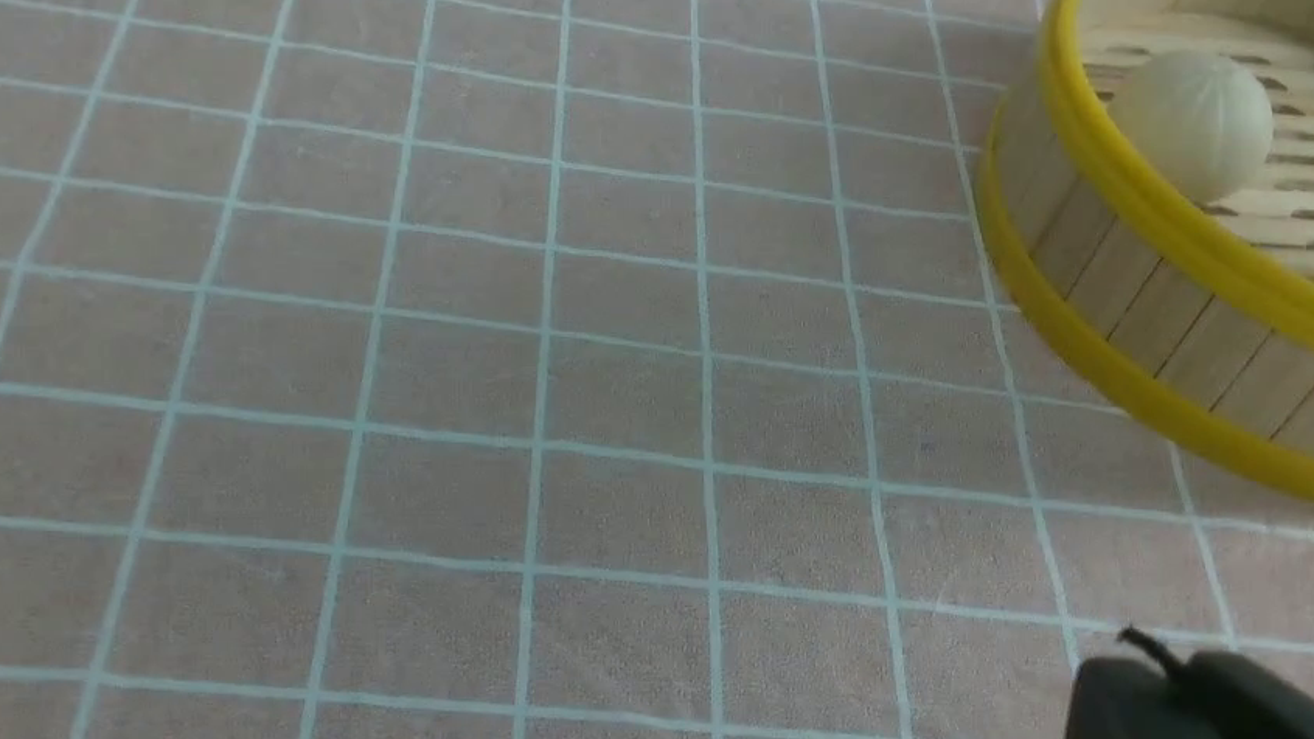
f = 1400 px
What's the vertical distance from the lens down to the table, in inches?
11.8
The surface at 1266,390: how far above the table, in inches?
1.2
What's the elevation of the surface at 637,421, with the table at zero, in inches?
0.0
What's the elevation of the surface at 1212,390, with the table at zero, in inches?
0.9
